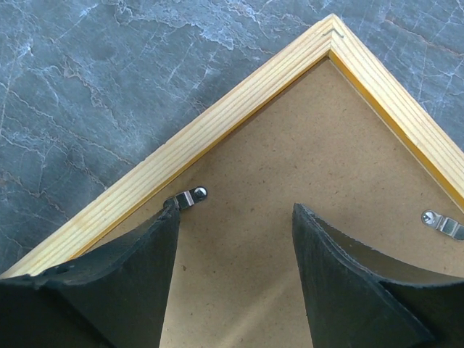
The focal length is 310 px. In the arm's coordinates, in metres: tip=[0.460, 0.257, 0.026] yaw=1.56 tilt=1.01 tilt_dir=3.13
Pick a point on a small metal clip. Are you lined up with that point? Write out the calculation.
Small metal clip: at (446, 225)
Spot straight below the gripper: (234, 211)
Gap right in the image ≈ 0.106 m
Gap up in the image ≈ -0.007 m
Image right, in the arm's axes = (cos(yaw), sin(yaw)) = (cos(1.56), sin(1.56)) = (0.011, 1.000)
Image up, in the arm's axes = (-sin(yaw), cos(yaw)) = (-1.000, 0.011)
Move = gap right × image right + gap up × image up = 0.106 × (0.011, 1.000) + (-0.007) × (-1.000, 0.011) = (0.008, 0.106) m
Goal = tip + move = (0.460, 0.257) + (0.008, 0.106) = (0.468, 0.363) m
Distance to move = √(0.008² + 0.106²) = 0.106 m
Lined up (within 0.02 m)? 0.106 ≥ 0.02, so no
